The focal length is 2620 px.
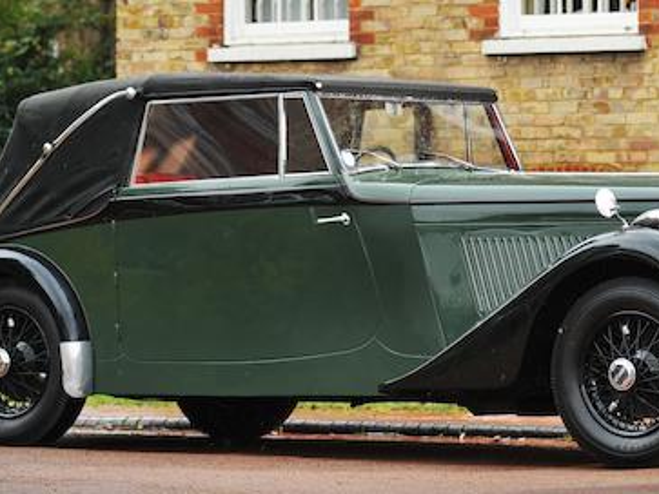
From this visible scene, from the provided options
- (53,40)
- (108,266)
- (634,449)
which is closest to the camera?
(634,449)

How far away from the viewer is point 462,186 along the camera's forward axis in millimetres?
10886

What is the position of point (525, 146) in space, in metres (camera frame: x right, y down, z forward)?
(1.29, -0.66, 17.20)

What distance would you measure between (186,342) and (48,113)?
1.46 metres

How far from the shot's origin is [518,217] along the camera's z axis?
1066 cm

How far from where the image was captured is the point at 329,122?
11296 mm

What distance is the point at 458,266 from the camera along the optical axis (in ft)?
35.4

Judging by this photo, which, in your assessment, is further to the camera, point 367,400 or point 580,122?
point 580,122

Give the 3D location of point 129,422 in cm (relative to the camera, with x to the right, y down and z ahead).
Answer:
(-105, 92, 1384)

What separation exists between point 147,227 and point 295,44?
6.23m

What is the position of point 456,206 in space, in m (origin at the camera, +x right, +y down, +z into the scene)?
(0.52, -0.17, 10.78)

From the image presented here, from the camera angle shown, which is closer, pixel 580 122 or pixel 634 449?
pixel 634 449

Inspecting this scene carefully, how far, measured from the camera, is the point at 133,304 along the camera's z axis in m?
11.7

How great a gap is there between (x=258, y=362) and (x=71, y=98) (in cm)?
175

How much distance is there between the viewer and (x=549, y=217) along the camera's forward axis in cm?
1059

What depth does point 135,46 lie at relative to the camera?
60.1ft

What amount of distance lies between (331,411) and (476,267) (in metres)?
4.36

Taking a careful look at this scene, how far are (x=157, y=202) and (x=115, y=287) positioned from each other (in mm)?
453

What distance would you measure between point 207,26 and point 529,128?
2436 millimetres

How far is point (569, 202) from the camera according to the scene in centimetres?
1054

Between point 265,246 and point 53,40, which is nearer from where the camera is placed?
point 265,246

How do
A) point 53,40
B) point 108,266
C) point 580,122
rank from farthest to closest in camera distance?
point 53,40
point 580,122
point 108,266

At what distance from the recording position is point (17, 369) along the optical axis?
12.0 metres
